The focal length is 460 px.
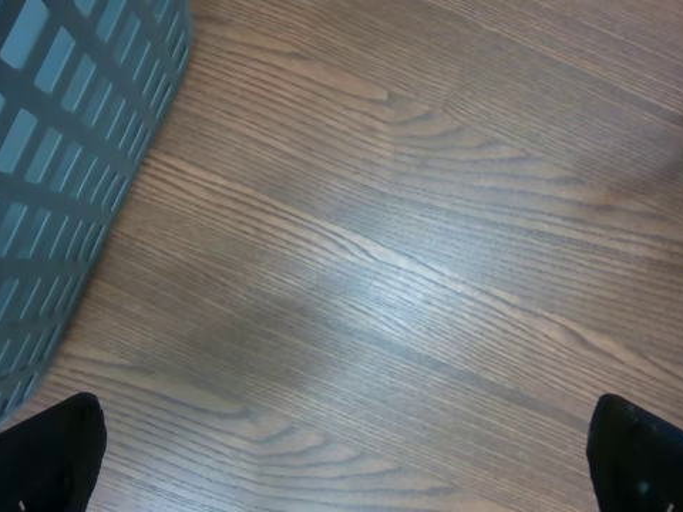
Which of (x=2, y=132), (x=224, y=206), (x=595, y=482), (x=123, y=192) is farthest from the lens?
(x=224, y=206)

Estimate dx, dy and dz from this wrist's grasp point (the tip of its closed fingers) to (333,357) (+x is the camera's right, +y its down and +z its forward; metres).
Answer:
(-0.005, 0.047, 0.275)

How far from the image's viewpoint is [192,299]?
363mm

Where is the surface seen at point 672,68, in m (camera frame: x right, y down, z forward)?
(0.295, -0.167, 0.409)

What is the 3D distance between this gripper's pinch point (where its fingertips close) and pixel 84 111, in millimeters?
211

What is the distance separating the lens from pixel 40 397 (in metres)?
0.348

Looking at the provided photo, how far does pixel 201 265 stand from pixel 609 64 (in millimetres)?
391

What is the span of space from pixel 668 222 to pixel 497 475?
26.3cm

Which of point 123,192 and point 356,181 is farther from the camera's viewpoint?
point 356,181

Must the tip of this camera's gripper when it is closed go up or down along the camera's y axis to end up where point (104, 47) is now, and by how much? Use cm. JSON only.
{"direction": "up", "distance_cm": 13.4}

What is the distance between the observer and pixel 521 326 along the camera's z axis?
0.384 metres

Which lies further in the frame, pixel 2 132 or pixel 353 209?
pixel 353 209

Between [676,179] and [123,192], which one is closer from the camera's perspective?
[123,192]

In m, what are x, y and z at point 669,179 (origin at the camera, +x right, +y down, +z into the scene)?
(0.288, -0.067, 0.403)

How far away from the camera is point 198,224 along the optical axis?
1.201 feet

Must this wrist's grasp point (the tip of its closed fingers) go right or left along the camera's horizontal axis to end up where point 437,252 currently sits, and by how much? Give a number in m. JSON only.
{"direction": "right", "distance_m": 0.080}

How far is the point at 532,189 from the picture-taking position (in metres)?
0.392

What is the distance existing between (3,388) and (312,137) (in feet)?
0.895

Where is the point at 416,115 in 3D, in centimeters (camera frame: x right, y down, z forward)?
(6.2, -11.7, 38.6)

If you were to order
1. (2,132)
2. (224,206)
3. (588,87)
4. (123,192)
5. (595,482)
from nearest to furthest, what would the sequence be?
1. (595,482)
2. (2,132)
3. (123,192)
4. (224,206)
5. (588,87)

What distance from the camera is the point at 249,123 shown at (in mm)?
374

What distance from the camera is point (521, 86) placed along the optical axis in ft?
1.298

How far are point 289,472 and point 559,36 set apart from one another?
1.419ft

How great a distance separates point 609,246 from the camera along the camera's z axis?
1.295ft

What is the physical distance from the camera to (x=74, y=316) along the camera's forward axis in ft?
1.162

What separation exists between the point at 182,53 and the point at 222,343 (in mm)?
222

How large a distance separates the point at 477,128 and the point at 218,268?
24.3cm
